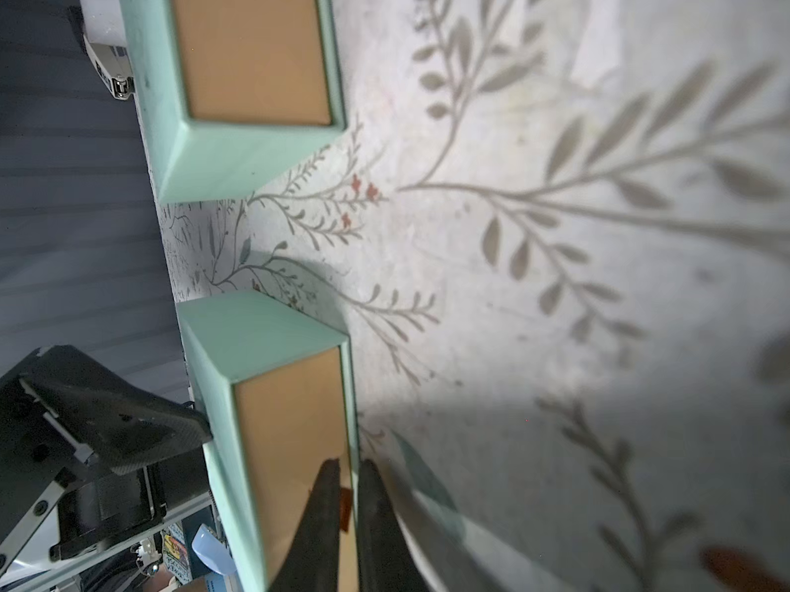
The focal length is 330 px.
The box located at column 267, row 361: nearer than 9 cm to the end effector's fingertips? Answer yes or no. Yes
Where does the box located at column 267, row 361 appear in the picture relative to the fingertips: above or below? Above
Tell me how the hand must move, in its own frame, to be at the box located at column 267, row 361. Left by 2.3 cm / up by 3.3 cm / forward by 0.8 cm
